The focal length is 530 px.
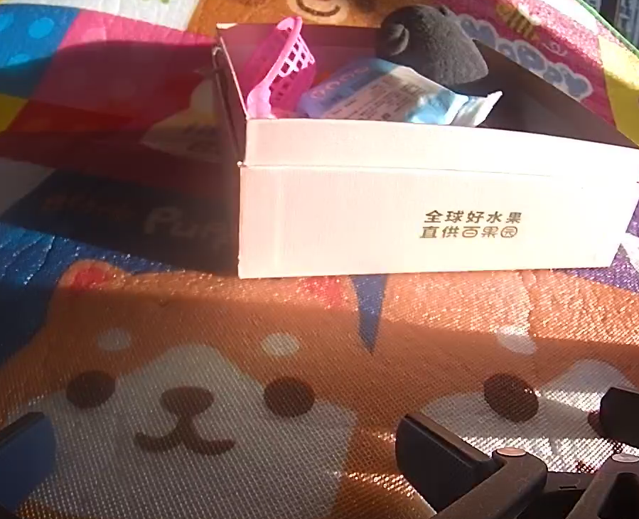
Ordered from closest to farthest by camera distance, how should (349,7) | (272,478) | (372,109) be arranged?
(272,478), (372,109), (349,7)

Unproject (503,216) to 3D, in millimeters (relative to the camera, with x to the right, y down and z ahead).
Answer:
(81, -19, 224)

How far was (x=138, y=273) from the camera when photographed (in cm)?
21.1

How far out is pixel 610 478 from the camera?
8.4 cm

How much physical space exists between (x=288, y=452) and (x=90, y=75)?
343mm

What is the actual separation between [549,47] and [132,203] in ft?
1.36

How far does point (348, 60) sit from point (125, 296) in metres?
0.20

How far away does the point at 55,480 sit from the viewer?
12.8 cm

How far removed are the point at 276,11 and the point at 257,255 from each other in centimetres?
28.1

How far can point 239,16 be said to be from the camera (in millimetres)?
400

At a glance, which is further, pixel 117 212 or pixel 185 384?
pixel 117 212

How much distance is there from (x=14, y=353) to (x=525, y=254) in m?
0.22

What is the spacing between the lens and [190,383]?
0.548 ft

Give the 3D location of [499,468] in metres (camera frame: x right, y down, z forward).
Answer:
(0.038, 0.041, 0.098)

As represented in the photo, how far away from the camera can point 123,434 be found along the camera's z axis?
5.76 inches

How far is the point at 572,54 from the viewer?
1.513 feet

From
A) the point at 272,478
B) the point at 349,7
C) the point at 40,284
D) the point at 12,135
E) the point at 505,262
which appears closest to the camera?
the point at 272,478

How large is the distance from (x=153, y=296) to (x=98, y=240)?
0.05 meters

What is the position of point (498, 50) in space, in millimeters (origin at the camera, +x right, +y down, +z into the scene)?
(167, -187, 436)

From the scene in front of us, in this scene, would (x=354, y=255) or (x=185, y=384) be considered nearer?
(x=185, y=384)

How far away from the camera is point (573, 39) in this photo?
0.47 meters

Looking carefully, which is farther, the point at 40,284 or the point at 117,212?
the point at 117,212

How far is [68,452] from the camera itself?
0.450ft
